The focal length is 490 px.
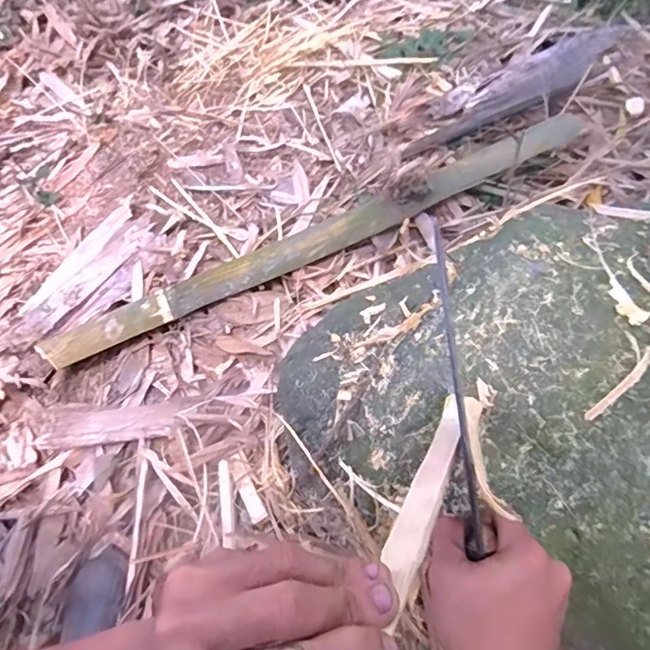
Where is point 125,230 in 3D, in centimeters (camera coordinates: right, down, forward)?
(-38.9, -18.3, 95.7)

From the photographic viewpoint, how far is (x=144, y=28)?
134.6cm

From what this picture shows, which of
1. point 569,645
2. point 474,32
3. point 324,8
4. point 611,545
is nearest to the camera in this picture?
point 611,545

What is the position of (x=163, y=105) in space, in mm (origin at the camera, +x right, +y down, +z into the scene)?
(-405, -550, 1231)

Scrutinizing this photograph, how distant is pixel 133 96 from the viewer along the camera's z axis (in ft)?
4.137

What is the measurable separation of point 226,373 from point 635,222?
585 millimetres

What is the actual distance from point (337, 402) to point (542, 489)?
0.196m

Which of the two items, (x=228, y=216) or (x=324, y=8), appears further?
(x=324, y=8)

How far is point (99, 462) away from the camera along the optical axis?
71.6 centimetres

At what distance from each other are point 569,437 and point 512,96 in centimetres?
85.2

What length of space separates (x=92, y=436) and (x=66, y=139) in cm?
81.1

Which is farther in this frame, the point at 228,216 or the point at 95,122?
the point at 95,122

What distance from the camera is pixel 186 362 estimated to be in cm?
80.7

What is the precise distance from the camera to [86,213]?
1077 millimetres

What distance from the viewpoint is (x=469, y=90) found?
1032 millimetres

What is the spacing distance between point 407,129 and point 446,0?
1.639 feet

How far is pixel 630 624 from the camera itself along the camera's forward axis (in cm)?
37.3

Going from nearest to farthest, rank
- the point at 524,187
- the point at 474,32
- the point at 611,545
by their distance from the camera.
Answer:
the point at 611,545 → the point at 524,187 → the point at 474,32

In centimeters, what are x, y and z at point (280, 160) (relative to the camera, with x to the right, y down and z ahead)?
(-10.0, -36.9, 110.4)

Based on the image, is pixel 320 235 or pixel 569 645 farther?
pixel 320 235

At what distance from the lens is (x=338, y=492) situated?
498mm

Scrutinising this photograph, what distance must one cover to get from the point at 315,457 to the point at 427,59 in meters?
1.029

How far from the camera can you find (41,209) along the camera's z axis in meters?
1.073
